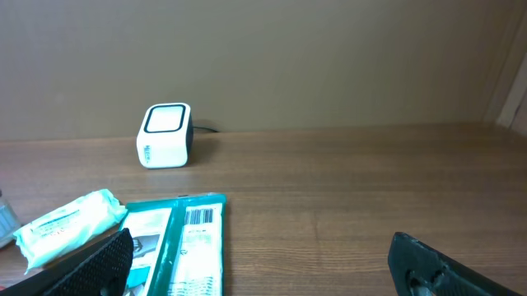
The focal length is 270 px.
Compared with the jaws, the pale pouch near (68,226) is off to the left.
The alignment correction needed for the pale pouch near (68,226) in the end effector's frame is 9.4 inches left and 6.1 inches down.
